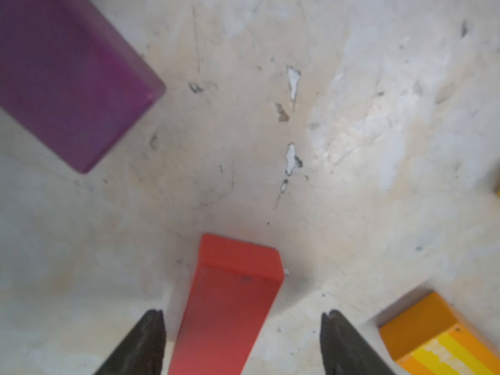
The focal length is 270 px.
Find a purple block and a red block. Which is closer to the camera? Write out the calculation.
Purple block: at (9, 34), depth ≈ 5.5 cm
Red block: at (227, 310), depth ≈ 8.7 cm
Depths: 5.5 < 8.7
Closer: purple block
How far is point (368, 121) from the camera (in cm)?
7.7
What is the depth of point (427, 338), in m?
0.099
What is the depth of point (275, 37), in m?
0.068
